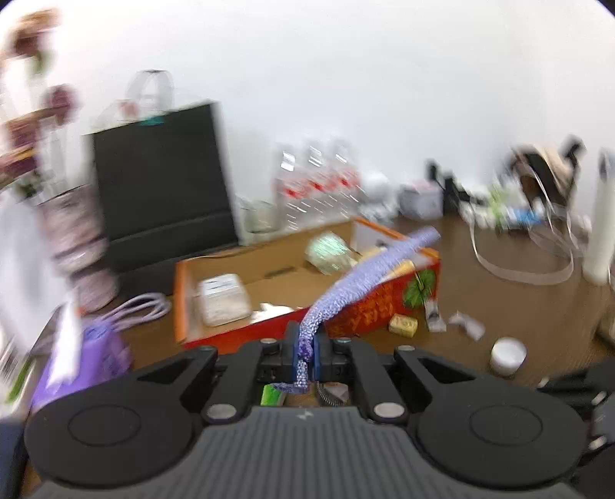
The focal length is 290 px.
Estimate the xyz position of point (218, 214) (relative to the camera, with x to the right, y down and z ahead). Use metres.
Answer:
(-0.155, -0.075, 0.490)

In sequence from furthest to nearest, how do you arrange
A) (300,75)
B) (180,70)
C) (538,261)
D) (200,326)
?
(300,75)
(180,70)
(538,261)
(200,326)

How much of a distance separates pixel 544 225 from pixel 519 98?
667 millimetres

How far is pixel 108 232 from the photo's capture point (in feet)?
1.37

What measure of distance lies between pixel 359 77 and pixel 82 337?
744mm

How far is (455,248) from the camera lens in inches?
20.53

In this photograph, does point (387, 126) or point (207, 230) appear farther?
point (387, 126)

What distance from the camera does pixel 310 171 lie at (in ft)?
1.98

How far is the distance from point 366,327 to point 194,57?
59.9cm

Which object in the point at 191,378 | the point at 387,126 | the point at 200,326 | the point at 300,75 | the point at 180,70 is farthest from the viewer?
the point at 387,126

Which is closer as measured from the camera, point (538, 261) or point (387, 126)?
point (538, 261)

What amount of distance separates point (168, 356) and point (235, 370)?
0.32 m

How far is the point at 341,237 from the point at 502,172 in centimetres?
82.5

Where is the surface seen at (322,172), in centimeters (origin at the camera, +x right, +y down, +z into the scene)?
(3.6, -18.4, 60.7)

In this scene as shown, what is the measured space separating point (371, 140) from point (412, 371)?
26.94 inches

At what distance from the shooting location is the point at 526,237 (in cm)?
52.1

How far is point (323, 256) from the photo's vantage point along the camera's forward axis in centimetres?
46.6

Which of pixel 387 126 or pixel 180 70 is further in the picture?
pixel 387 126

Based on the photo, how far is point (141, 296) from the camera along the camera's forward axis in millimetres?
450

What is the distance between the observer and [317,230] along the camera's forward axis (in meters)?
0.51

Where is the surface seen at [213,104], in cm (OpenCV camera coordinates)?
(-15.8, -26.1, 42.5)

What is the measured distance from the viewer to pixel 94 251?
427mm

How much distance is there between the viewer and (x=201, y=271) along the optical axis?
0.45 metres
